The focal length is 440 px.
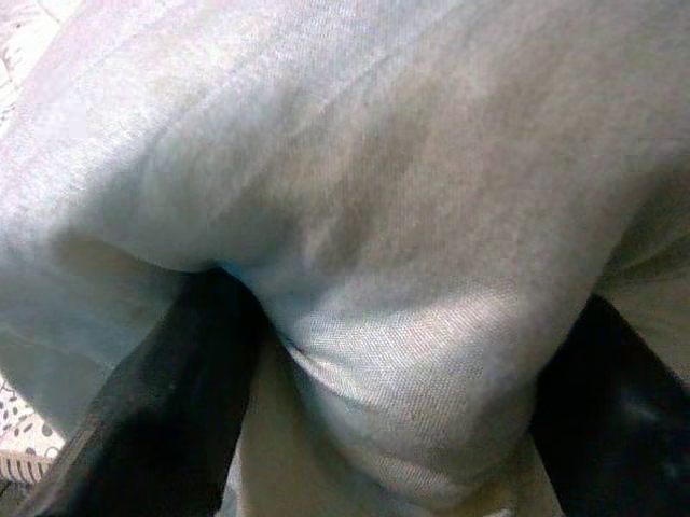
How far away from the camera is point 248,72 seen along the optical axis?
54mm

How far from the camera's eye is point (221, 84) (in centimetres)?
5.4

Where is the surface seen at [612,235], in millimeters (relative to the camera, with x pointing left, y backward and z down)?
(-33, -53, -2)

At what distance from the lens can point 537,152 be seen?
5.1 centimetres

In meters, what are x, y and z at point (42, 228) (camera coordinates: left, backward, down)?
(0.042, -0.062, -0.004)

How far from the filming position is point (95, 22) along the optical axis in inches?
3.09

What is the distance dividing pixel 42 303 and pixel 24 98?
37mm

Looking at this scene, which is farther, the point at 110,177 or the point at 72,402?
the point at 72,402

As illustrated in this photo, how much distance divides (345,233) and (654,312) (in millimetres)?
57

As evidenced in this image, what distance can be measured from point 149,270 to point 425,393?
0.047m

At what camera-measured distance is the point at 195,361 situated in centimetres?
6.2

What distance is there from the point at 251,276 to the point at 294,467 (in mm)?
43

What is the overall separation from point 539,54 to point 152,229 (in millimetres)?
53

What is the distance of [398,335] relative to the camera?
61 millimetres

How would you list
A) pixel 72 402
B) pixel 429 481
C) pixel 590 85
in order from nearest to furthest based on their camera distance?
1. pixel 590 85
2. pixel 429 481
3. pixel 72 402

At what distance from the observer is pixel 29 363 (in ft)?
0.325

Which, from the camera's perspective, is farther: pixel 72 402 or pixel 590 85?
pixel 72 402

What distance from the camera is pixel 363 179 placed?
53mm

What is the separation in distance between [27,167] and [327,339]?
0.052 metres

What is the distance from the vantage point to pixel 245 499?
0.082 meters

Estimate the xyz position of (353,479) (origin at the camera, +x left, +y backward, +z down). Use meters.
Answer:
(-0.002, -0.086, 0.044)

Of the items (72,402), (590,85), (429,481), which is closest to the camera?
(590,85)

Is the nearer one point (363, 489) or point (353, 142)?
point (353, 142)
